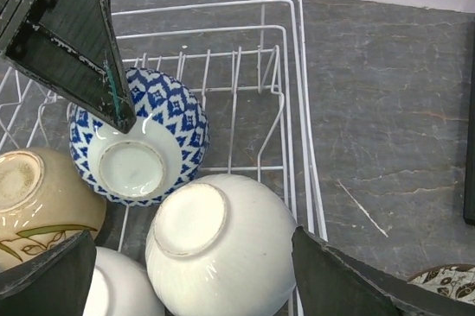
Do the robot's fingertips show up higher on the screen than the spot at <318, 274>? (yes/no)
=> Yes.
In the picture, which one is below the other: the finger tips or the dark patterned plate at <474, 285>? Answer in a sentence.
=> In the picture, the dark patterned plate at <474, 285> is below the finger tips.
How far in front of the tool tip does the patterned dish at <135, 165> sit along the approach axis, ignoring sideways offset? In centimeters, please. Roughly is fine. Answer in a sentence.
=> The along-axis distance from the fingertips to the patterned dish at <135, 165> works out to 11 centimeters.
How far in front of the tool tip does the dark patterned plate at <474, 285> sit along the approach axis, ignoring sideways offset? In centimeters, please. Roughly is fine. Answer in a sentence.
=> The along-axis distance from the fingertips to the dark patterned plate at <474, 285> works out to 3 centimeters.
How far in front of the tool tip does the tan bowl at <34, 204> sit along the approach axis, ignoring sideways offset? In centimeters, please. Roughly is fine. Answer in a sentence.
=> The along-axis distance from the fingertips to the tan bowl at <34, 204> works out to 10 centimeters.
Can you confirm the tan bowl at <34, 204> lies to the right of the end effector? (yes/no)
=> no
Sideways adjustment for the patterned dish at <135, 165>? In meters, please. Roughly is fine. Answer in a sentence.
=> I need to move sideways to line up with the patterned dish at <135, 165>, and the move is 0.04 meters left.
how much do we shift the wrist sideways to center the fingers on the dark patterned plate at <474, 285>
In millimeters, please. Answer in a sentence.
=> Relative to the jaws, the side-to-side position of the dark patterned plate at <474, 285> is 187 millimeters right.
